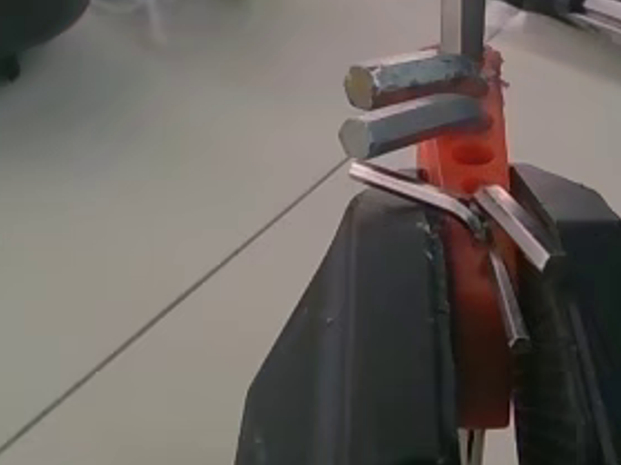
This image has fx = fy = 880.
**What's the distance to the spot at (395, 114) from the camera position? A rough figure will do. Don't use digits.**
Nine centimetres

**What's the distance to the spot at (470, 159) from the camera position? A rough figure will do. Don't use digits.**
Nine centimetres

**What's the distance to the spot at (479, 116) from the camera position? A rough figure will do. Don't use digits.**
Nine centimetres

